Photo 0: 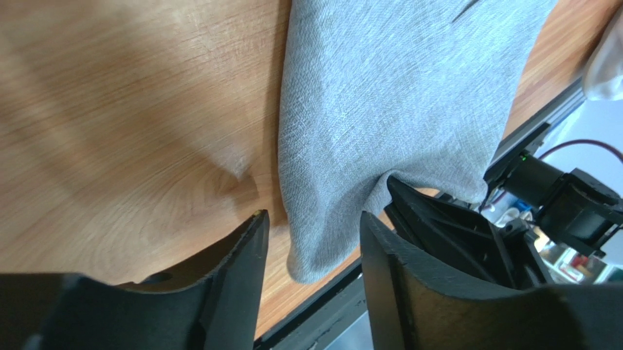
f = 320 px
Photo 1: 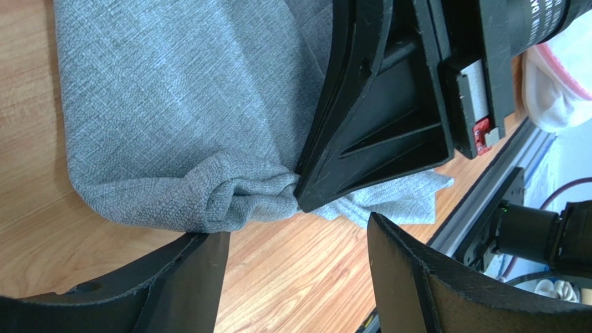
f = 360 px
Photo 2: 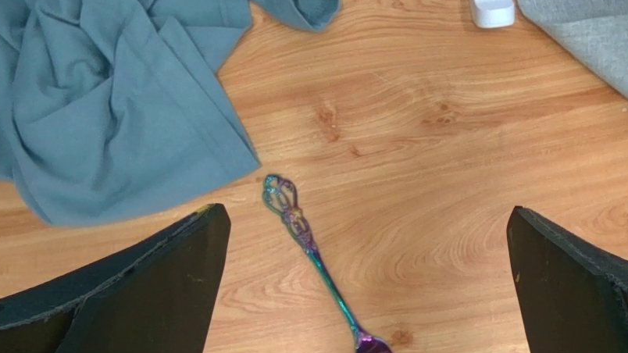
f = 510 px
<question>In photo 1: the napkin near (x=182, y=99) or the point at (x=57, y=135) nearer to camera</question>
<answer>the point at (x=57, y=135)</answer>
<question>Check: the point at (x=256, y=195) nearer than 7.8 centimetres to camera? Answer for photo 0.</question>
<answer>Nope</answer>
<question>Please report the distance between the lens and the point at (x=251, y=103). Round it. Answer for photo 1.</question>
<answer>That's 17 centimetres.</answer>
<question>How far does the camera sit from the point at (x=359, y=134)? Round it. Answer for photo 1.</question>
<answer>Looks like 17 centimetres.</answer>
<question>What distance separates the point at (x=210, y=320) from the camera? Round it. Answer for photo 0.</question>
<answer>About 6 centimetres from the camera.</answer>
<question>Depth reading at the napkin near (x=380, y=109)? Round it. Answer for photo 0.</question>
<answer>Approximately 18 centimetres.</answer>
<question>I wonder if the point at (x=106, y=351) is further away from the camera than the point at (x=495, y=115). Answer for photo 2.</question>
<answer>Nope</answer>
